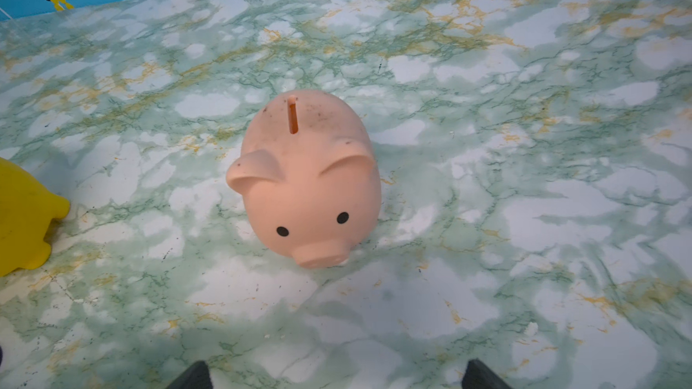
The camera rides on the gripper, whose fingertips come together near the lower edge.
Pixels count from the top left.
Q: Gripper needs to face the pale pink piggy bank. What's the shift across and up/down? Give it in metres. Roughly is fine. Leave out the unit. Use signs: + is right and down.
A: -0.02, -0.05
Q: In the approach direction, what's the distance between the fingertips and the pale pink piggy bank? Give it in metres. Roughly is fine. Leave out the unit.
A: 0.08
